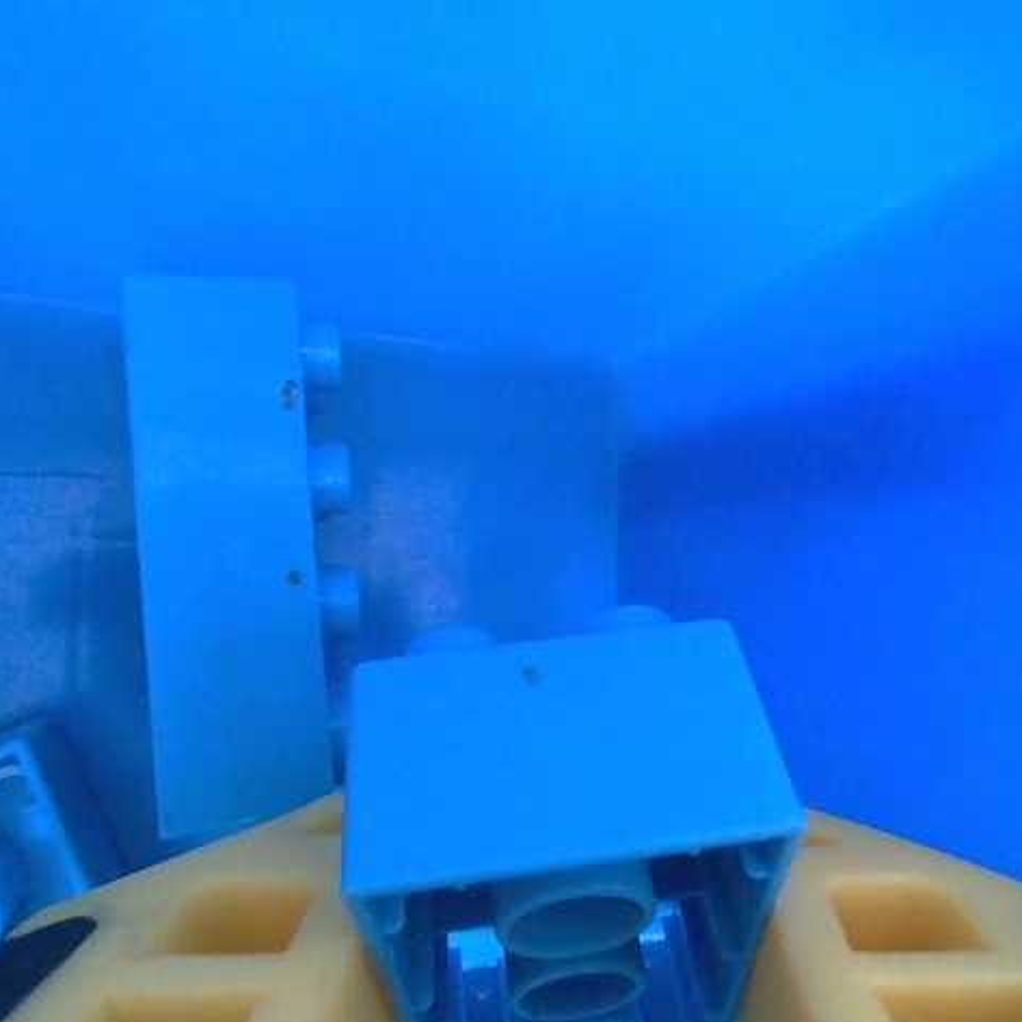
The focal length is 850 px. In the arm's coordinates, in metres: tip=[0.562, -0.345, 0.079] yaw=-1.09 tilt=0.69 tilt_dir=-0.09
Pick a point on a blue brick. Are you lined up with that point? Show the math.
Blue brick: pixel (560, 781)
Spot straight below the gripper: (571, 838)
Gap right in the image ≈ -0.016 m
Gap up in the image ≈ 0.013 m
Image right, in the arm's axes = (cos(yaw), sin(yaw)) = (cos(-1.09), sin(-1.09)) = (0.462, -0.887)
Image up, in the arm's axes = (-sin(yaw), cos(yaw)) = (0.887, 0.462)
Move = gap right · image right + gap up · image up = -0.016 · (0.462, -0.887) + 0.013 · (0.887, 0.462) = (0.004, 0.020) m
Goal = tip + move = (0.562, -0.345) + (0.004, 0.020) = (0.566, -0.325) m
Length of the move = √(0.004² + 0.020²) = 0.02040 m
Lined up (within 0.02 m)? 0.02040 ≥ 0.02, so no
